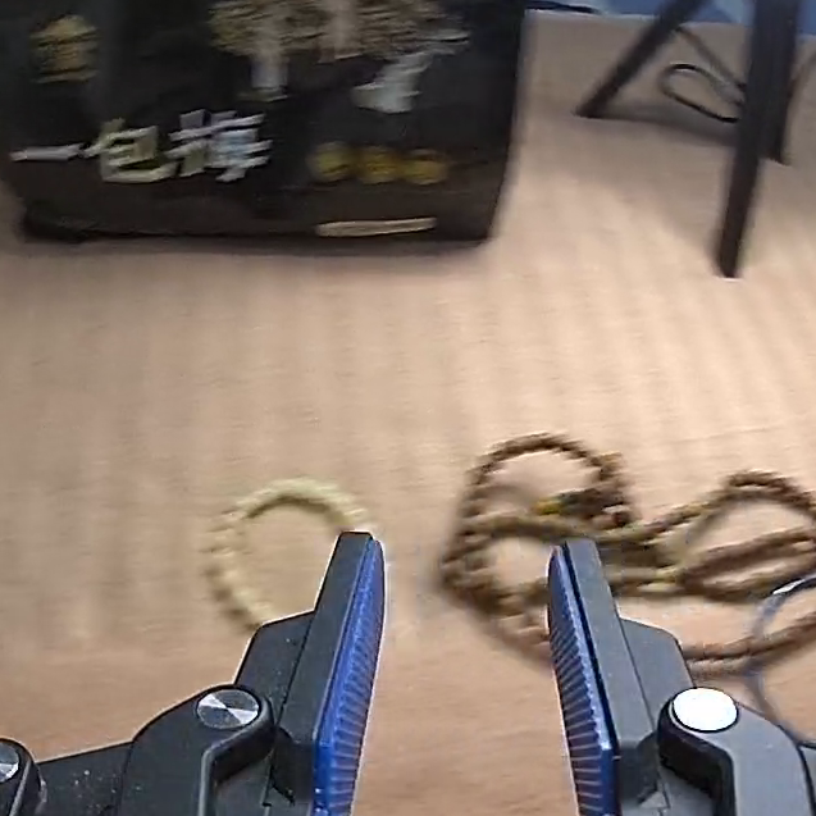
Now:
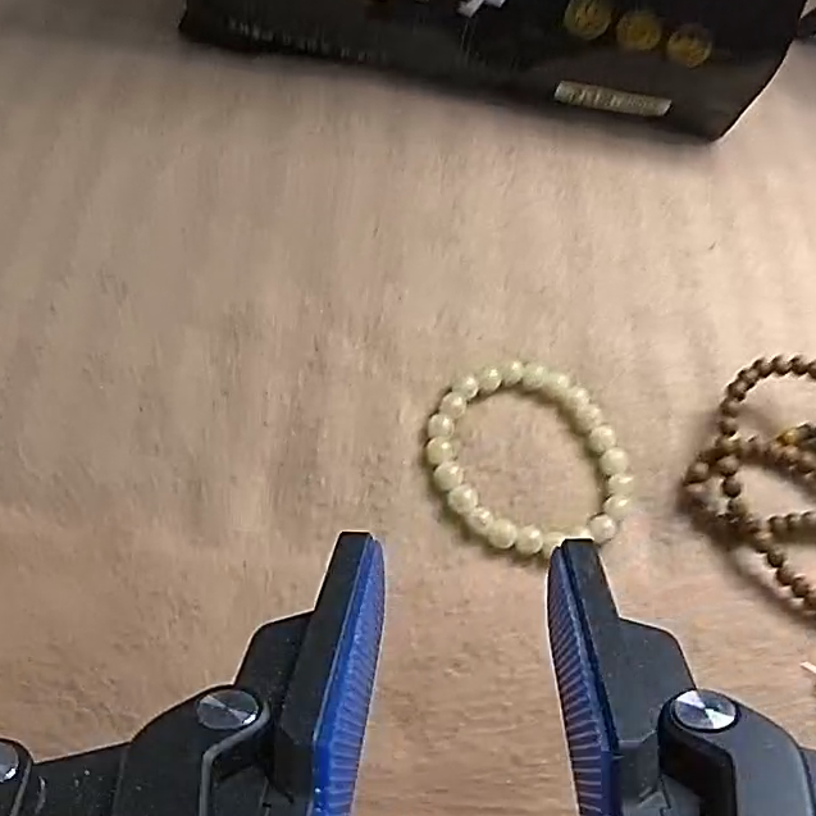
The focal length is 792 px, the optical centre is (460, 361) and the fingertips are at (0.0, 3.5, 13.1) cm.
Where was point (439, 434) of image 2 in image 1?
[222, 547]
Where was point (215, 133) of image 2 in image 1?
[47, 317]
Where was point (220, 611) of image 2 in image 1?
[67, 700]
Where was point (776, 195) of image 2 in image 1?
[549, 279]
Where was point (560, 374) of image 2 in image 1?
[326, 483]
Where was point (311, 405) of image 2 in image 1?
[124, 534]
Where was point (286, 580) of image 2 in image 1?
[113, 670]
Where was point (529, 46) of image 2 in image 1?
[292, 196]
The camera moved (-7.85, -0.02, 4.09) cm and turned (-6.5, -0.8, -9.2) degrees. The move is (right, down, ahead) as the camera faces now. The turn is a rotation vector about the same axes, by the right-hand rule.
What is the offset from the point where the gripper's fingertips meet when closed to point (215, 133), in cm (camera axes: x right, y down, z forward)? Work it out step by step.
Same point in image 1: (47, 317)
Lens distortion: too large to triangulate
Depth ≈ 26.1 cm
Right of the camera ≈ -8.6 cm
Down from the camera ≈ -8.0 cm
Offset = (right, down, depth) - fingertips = (-8.6, -8.0, 26.1) - (0.0, 3.5, 13.1) = (-8.6, -11.5, 13.0) cm
Is that point where the fingertips would close? no
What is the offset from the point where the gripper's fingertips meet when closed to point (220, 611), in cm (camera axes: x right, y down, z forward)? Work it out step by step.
Same point in image 1: (67, 700)
Lens distortion: too large to triangulate
Depth ≈ 18.7 cm
Right of the camera ≈ -6.1 cm
Down from the camera ≈ 6.4 cm
Offset = (right, down, depth) - fingertips = (-6.1, 6.4, 18.7) - (0.0, 3.5, 13.1) = (-6.1, 2.9, 5.6) cm
Is that point where the fingertips would close? no
